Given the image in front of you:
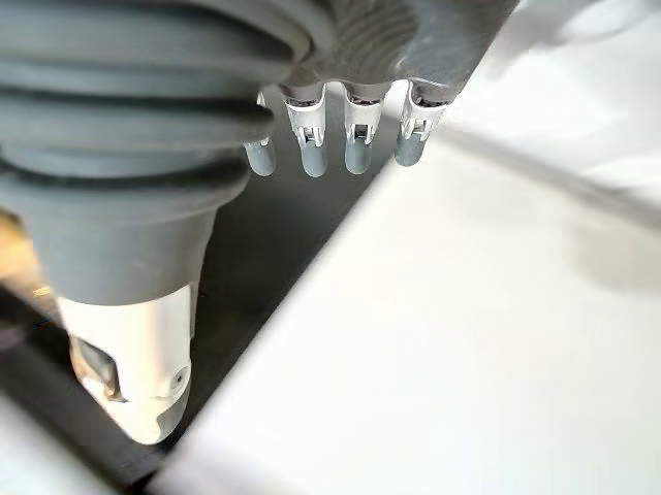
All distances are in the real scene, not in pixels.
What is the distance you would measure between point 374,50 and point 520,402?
1.153 feet

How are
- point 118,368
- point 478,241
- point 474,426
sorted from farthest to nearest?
point 478,241 > point 474,426 > point 118,368

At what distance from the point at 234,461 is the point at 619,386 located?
39.5 centimetres

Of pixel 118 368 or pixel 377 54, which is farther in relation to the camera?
pixel 118 368

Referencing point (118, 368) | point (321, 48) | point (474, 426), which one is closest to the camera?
point (321, 48)

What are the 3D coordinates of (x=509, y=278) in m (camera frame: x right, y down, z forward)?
(0.244, 0.019, 0.410)

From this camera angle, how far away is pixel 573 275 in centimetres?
43.2

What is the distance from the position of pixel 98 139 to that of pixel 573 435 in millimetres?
413

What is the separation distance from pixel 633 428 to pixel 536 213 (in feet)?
0.997

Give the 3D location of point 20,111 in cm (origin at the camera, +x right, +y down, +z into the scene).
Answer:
(-4.3, -2.2, 4.6)

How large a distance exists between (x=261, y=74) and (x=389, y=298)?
0.328m

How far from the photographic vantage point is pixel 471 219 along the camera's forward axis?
1.535ft

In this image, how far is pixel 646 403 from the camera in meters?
0.333

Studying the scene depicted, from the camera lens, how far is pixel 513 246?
1.466 feet

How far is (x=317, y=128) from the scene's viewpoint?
0.156 metres

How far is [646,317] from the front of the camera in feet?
1.344

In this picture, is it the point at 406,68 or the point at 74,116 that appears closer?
the point at 74,116

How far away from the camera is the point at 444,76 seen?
0.085 meters

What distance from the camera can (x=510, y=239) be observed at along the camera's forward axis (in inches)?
17.93

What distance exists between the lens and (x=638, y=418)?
0.321 metres

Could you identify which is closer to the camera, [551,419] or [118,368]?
[118,368]

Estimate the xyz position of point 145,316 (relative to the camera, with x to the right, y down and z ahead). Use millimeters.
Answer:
(-56, 17, 107)
